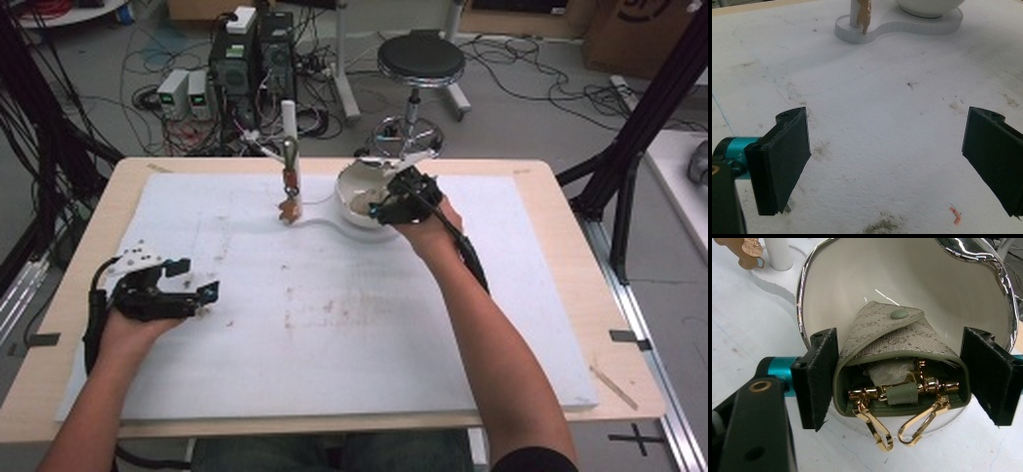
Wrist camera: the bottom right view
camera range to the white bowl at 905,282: 159mm
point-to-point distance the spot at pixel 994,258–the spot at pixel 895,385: 87mm
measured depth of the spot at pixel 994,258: 107mm
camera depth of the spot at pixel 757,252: 191mm
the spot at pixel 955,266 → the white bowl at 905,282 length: 40mm
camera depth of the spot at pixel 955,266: 127mm
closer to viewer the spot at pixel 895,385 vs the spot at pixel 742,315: the spot at pixel 895,385
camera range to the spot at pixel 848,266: 150mm
